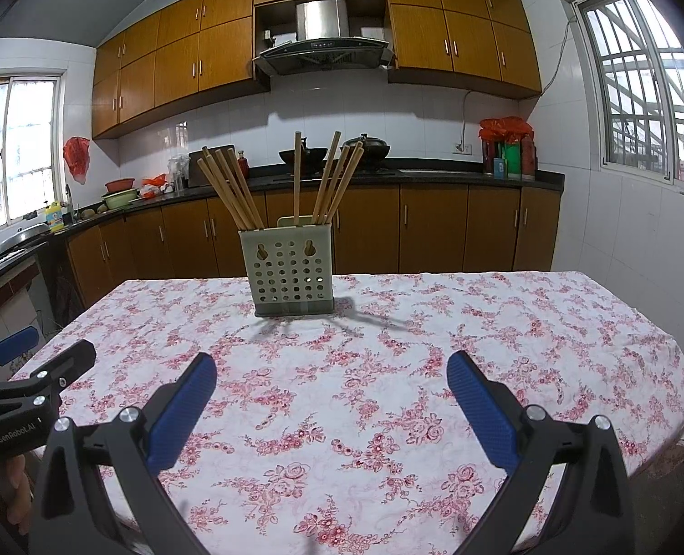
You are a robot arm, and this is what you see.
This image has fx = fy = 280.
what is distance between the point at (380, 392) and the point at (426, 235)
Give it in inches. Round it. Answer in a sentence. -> Between the point at (380, 392) and the point at (426, 235), the distance is 55 inches.
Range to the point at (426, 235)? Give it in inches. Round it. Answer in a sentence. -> From the lens, the point at (426, 235) is about 61 inches away.
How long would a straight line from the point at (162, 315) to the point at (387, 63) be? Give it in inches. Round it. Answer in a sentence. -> The vector from the point at (162, 315) to the point at (387, 63) has a length of 80 inches.
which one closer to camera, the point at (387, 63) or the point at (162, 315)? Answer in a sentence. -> Of the point at (387, 63) and the point at (162, 315), the one in front from the camera's view is the point at (162, 315).
